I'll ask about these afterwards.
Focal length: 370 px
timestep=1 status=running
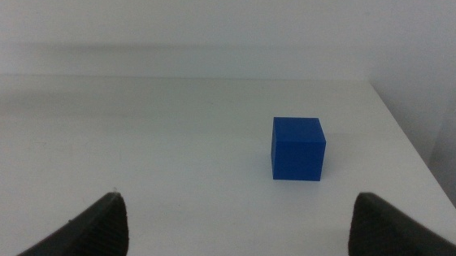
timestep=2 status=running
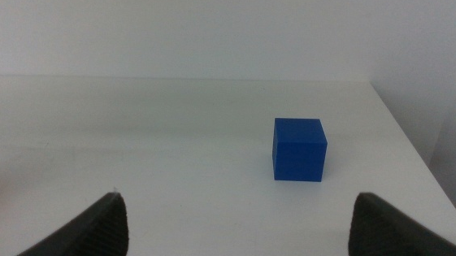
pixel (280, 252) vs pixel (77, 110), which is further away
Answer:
pixel (77, 110)
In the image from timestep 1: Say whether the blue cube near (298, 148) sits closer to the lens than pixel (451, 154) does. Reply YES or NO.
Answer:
YES
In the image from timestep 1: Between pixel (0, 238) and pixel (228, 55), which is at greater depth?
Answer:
Pixel (228, 55), by depth.
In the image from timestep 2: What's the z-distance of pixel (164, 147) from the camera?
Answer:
452 mm, roughly.
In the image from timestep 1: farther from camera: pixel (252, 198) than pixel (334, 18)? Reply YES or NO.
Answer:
NO
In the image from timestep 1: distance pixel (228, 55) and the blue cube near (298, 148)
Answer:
That's roughly 300 mm.
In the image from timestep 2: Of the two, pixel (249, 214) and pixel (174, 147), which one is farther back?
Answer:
Pixel (174, 147) is farther.
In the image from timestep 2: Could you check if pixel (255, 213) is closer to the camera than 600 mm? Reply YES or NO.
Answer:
YES
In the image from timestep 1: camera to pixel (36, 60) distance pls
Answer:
Roughly 642 mm.
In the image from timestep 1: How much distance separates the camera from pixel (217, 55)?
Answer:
Roughly 624 mm.
